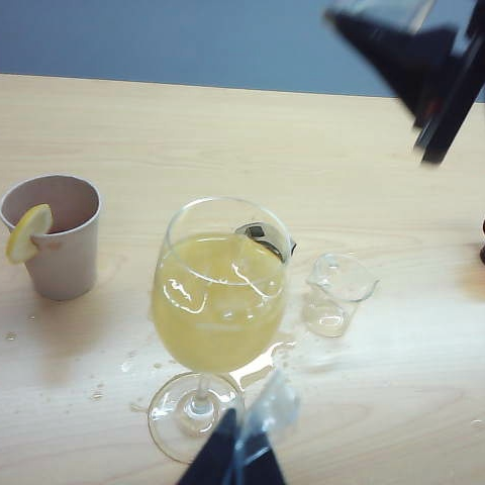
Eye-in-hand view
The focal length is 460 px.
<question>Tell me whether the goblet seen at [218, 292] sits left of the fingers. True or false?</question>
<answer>True</answer>
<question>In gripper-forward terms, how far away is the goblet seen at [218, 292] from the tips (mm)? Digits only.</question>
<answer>133</answer>
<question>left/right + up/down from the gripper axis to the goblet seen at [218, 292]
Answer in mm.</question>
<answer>27 left; 60 down</answer>
